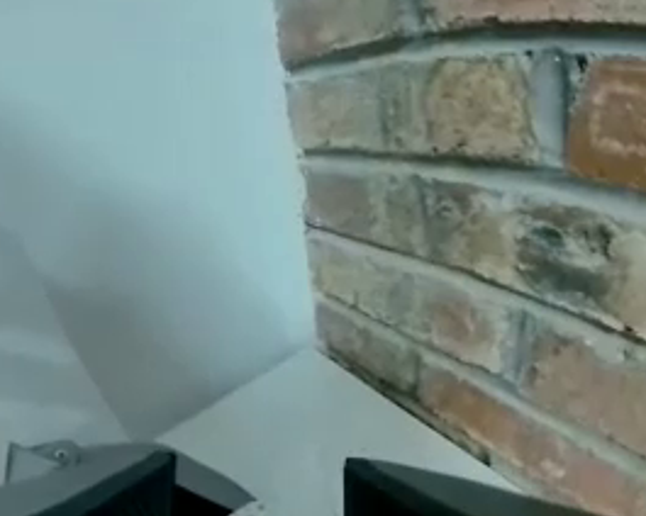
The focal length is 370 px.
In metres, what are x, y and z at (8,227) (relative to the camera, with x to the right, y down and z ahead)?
(-0.181, -0.021, 0.168)

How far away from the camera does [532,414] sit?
0.610 feet

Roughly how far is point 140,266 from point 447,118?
0.201 m

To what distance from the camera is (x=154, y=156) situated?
0.692 feet

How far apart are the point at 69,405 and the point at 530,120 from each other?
12.75 inches

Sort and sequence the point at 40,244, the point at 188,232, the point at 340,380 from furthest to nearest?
the point at 340,380 > the point at 188,232 > the point at 40,244

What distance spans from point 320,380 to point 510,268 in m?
0.181

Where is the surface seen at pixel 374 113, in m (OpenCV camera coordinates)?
(0.029, -0.080, 0.200)

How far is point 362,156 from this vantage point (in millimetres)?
219

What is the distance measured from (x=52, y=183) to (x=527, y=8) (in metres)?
0.247

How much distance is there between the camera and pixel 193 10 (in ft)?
0.647

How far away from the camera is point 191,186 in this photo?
230 mm

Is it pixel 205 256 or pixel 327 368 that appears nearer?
pixel 205 256

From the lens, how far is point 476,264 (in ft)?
0.613

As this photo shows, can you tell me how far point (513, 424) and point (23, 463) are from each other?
0.794 ft

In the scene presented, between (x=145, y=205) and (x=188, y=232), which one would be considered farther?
(x=188, y=232)

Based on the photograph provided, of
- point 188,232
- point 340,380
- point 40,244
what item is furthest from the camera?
point 340,380

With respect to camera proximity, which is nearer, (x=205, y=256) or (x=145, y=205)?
(x=145, y=205)

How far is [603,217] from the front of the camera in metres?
0.133

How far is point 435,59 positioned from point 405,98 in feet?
0.083

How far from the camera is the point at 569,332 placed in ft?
0.519

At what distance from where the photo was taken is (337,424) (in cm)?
25.4

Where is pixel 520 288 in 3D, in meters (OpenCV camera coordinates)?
(0.096, 0.014, 0.172)
